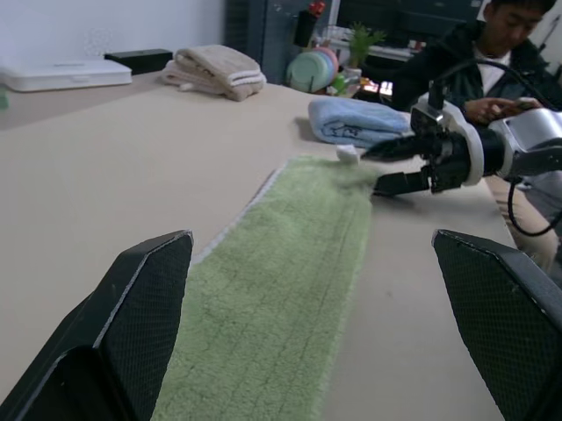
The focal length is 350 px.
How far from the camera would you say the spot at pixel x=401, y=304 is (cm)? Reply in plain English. The depth of the spot at pixel x=401, y=304 is 24.2 cm.
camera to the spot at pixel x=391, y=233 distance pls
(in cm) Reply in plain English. The spot at pixel x=391, y=233 has a depth from the camera of 32.4 cm.
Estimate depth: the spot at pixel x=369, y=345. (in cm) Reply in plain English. Looking through the camera, the spot at pixel x=369, y=345 is about 20.8 cm away.
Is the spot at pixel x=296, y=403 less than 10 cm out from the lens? no
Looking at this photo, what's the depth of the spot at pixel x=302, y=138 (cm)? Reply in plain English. From where the picture was taken, the spot at pixel x=302, y=138 is about 53.6 cm away.
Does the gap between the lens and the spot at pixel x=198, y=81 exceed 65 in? no
